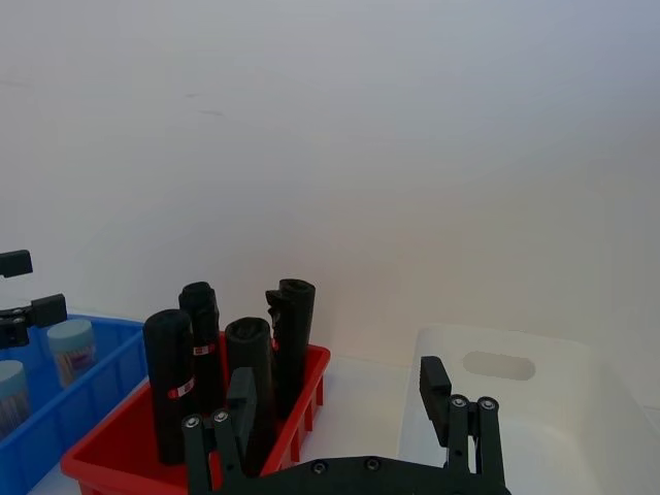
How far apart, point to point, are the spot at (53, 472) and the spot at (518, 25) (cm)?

68.2cm.

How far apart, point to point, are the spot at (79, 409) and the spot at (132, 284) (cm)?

28.6cm.

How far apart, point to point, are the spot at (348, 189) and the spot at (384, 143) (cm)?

7.5cm.

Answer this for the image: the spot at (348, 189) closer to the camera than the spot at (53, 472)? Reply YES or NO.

NO.

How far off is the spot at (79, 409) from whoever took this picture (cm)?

44.0cm.

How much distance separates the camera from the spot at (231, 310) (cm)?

65.3cm.

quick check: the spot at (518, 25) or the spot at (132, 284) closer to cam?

The spot at (518, 25).

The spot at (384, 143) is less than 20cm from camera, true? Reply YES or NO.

NO.

